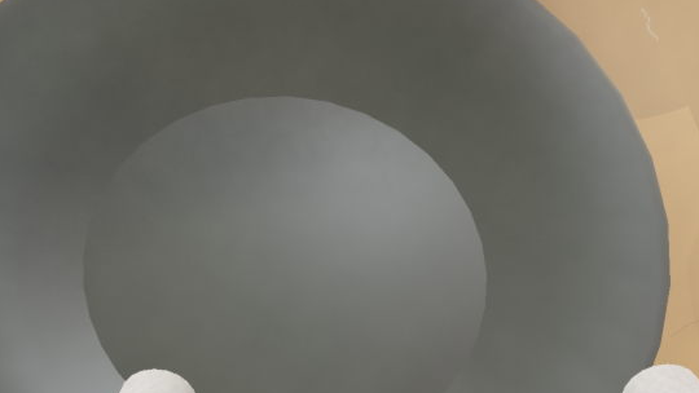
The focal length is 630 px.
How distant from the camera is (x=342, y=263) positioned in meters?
0.200

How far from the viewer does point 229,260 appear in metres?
0.200

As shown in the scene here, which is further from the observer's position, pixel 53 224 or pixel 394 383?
pixel 394 383

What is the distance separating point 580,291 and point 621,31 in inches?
3.01

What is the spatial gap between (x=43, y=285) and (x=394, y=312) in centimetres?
11.3

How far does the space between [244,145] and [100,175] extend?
4.5 centimetres

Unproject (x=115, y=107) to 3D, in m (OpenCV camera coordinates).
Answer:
(-0.067, -0.025, 0.178)

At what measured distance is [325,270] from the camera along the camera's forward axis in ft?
0.659

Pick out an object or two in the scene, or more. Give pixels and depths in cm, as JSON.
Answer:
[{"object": "plate", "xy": [285, 212], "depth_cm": 19.4}]

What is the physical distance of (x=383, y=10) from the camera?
0.538 ft

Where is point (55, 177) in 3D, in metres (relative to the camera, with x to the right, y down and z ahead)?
(-0.088, -0.006, 0.185)

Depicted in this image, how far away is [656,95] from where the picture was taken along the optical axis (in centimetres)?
18.7

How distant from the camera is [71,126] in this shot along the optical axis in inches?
7.03

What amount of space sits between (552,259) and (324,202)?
7.1cm

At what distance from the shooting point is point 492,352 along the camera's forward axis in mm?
209

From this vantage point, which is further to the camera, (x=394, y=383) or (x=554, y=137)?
(x=394, y=383)

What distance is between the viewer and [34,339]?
0.202 m
